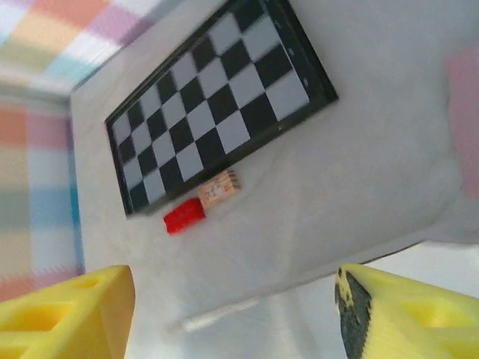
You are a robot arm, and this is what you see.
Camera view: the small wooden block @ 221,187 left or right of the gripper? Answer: left
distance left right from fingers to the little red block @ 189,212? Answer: left 5.6cm
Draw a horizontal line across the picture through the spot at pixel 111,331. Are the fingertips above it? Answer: yes
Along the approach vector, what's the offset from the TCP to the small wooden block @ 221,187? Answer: 30.6cm
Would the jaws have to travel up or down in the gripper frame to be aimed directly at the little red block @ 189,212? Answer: down
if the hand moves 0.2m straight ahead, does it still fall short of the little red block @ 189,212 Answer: yes
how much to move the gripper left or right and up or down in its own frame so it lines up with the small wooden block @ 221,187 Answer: left 1.2cm, then down 15.6cm
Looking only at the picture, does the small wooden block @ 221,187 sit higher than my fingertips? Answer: yes
